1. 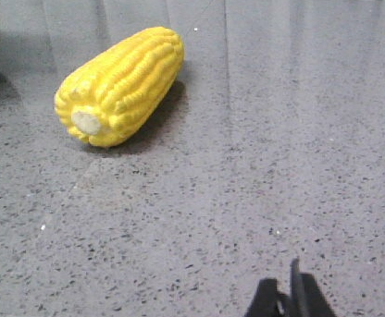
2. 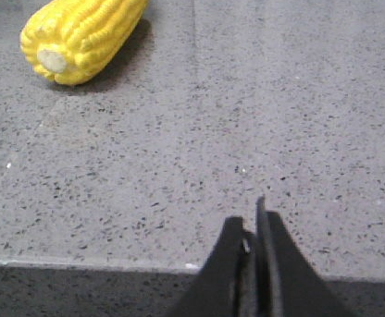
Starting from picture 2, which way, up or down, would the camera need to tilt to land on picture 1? up
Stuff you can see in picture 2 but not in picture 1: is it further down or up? down
